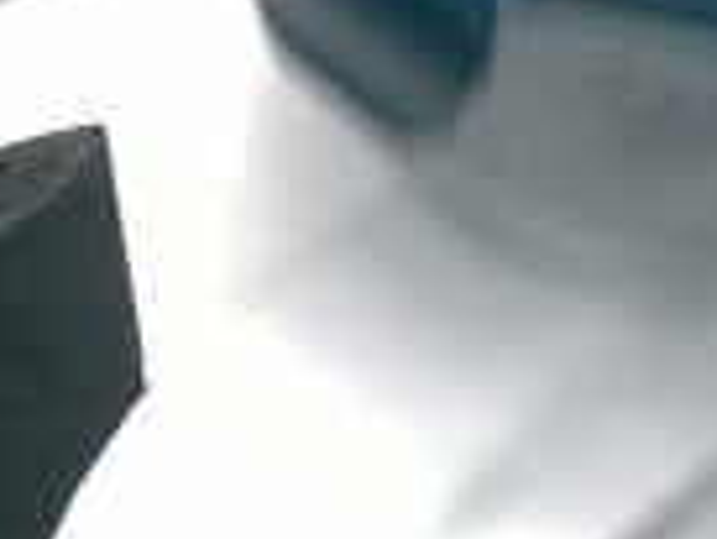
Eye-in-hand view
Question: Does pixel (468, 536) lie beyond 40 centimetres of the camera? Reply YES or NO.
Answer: NO

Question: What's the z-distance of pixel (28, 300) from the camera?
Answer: approx. 8.9 centimetres

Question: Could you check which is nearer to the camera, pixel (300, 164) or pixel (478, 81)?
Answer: pixel (478, 81)

